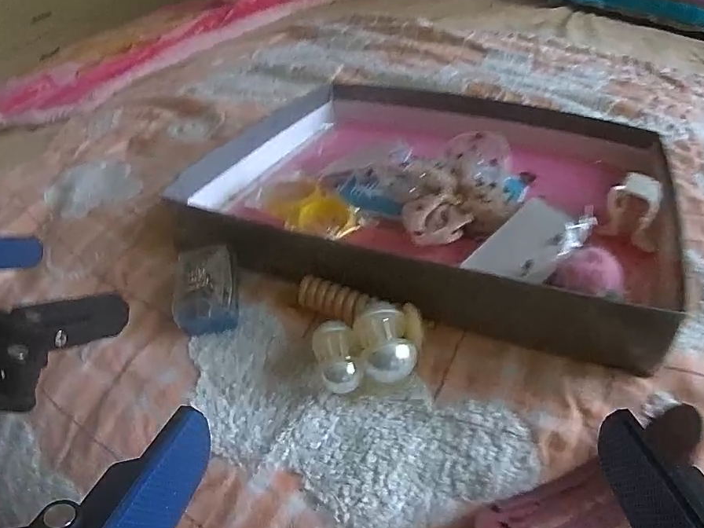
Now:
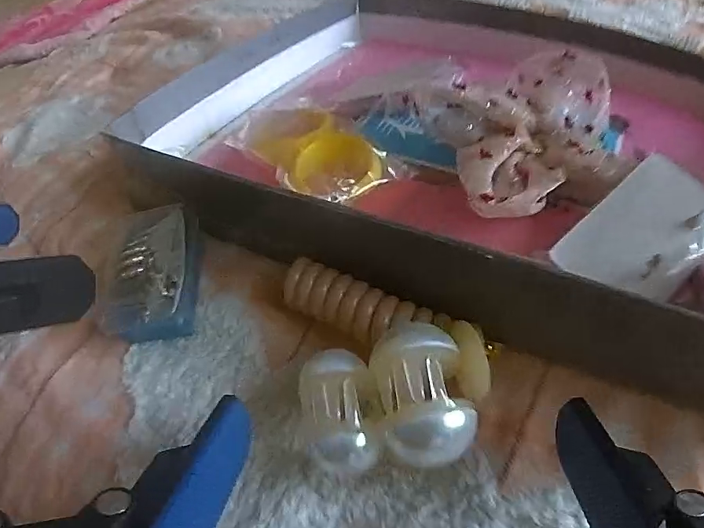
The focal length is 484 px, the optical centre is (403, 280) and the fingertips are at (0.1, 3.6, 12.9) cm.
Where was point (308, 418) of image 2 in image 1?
[318, 362]
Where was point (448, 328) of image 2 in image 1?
[399, 307]
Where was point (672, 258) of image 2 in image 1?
[540, 261]
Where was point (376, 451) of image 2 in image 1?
[359, 377]
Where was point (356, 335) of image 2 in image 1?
[344, 317]
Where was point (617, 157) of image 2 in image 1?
[518, 201]
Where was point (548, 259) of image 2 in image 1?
[460, 267]
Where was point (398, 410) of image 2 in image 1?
[370, 346]
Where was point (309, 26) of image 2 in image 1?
[296, 113]
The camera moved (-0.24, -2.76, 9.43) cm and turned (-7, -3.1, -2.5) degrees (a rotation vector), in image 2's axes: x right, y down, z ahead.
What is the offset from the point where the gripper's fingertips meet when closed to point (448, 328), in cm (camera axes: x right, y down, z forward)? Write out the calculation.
Match in image 1: (399, 307)
Lens distortion: small
Without the rotation = (399, 307) rotated by (7, 3.1, 2.5) degrees = (425, 248)
Disparity in y = 248 - 328 = -80 px
Pixels from centre = 248 - 280 = -32 px
Depth = (focal length × move down - pixels from centre × move ahead) / disparity = (484 × (-2.76) - (-32) × 9.43) / (-80) = (-1335.84 - (-301.76)) / (-80) = -1034.08 / (-80) = 12.9 cm
Right of the camera = (x - centre x) × depth / focal length = (448 - 403) × 12.9 / 484 = 1.2 cm
Down from the camera = (y - centre y) × depth / focal length = (328 - 280) × 12.9 / 484 = 1.3 cm
From the fingertips = (right, down, depth) - fingertips = (1.2, 1.3, 12.9) - (0.1, 3.6, 12.9) = (1.1, -2.3, 0.0) cm
Is that point where the fingertips would close? no
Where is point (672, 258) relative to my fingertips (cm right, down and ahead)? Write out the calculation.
Match in image 1: (540, 261)
Lens distortion: too large to triangulate
Depth ≈ 13.7 cm
Right of the camera ≈ 8.6 cm
Down from the camera ≈ -0.7 cm
From the fingertips = (right, down, depth) - fingertips = (8.6, -0.7, 13.7) - (0.1, 3.6, 12.9) = (8.5, -4.3, 0.8) cm
Is that point where the fingertips would close? no
